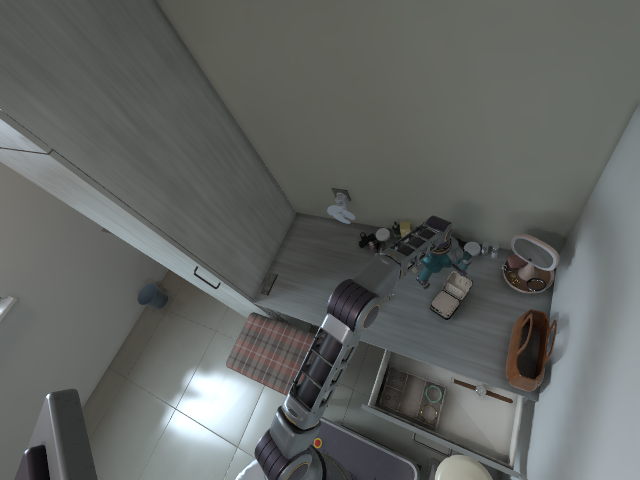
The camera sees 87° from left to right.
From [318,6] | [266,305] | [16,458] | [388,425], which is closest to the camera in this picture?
[318,6]

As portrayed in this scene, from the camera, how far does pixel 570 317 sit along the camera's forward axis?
1014 mm

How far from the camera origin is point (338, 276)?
173.4 cm

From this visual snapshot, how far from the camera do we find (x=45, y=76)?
2.879 feet

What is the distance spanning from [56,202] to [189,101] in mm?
1726

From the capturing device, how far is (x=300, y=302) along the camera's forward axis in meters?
1.73

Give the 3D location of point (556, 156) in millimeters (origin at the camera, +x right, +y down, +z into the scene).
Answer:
(706, -249, 1010)

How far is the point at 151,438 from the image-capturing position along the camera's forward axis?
2.43m

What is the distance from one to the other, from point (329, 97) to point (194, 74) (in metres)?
0.53

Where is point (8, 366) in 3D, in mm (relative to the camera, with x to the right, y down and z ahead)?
(-2085, 847, 2266)

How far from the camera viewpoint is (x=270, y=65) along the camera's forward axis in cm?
113.5

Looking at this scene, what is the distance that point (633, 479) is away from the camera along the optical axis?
477 millimetres

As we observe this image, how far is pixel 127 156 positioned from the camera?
110.0 centimetres

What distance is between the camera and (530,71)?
0.83m

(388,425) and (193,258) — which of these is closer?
(193,258)

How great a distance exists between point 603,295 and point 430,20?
0.76m

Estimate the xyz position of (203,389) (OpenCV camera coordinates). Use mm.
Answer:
(-857, 1100, 2492)

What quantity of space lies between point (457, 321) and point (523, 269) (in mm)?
345

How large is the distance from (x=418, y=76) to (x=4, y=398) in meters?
3.14

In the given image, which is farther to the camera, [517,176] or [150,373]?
[150,373]

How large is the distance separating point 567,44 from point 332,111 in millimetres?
681

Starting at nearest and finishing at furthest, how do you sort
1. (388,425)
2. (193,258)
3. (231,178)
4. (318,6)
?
(318,6)
(193,258)
(231,178)
(388,425)

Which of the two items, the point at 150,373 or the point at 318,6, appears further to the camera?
the point at 150,373
